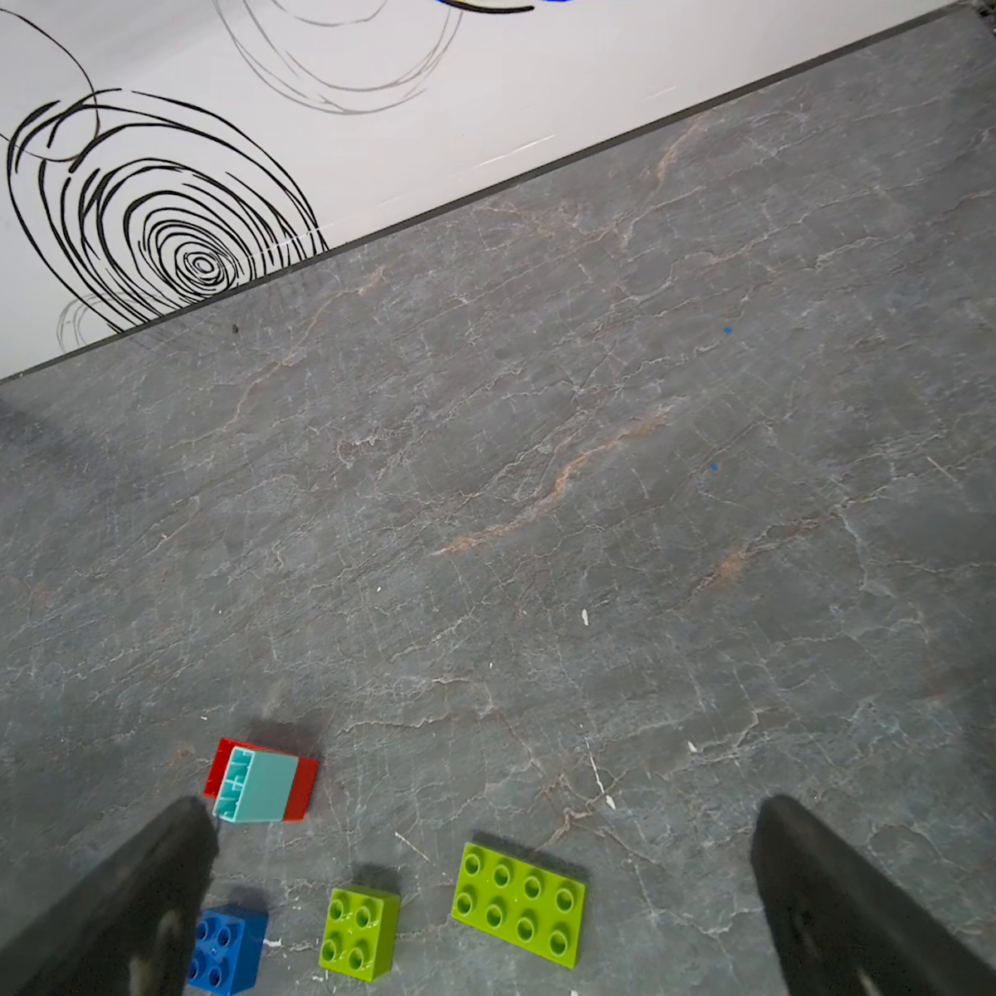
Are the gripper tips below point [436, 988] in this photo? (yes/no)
No
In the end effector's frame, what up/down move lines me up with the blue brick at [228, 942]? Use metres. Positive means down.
0.246
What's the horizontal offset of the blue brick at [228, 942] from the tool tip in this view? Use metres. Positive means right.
-0.140
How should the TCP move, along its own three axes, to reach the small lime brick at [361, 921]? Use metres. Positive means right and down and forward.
[-0.066, 0.226, 0.103]
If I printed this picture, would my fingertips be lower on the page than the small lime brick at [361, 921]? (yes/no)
No
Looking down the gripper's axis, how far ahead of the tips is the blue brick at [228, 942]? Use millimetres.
104
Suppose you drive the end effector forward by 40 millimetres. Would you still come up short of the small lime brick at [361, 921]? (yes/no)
Yes
